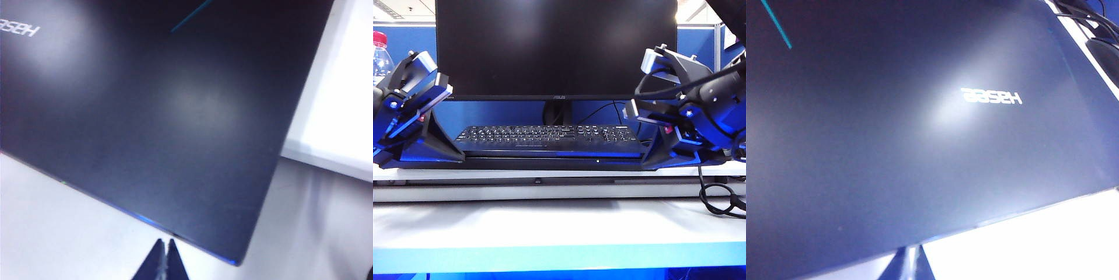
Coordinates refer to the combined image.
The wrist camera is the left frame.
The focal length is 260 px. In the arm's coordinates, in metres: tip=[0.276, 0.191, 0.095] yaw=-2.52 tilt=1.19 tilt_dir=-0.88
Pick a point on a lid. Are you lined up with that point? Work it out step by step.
Lid: pixel (174, 116)
Spot straight below the gripper: (164, 242)
Gap right in the picture ~ 0.003 m
Gap up in the picture ~ 0.048 m
Picture right, in the arm's axes = (cos(yaw), sin(yaw)) = (cos(-2.52), sin(-2.52)) = (-0.813, -0.582)
Picture up, in the arm's axes = (-sin(yaw), cos(yaw)) = (0.582, -0.813)
Move = gap right * picture right + gap up * picture up = 0.003 * (-0.813, -0.582) + 0.048 * (0.582, -0.813) = (0.025, -0.041) m
Goal = tip + move = (0.276, 0.191) + (0.025, -0.041) = (0.301, 0.150) m
Length of the move = sqrt(0.025**2 + (-0.041)**2) = 0.048 m
Lined up (within 0.02 m)? 0.048 >= 0.02, so no
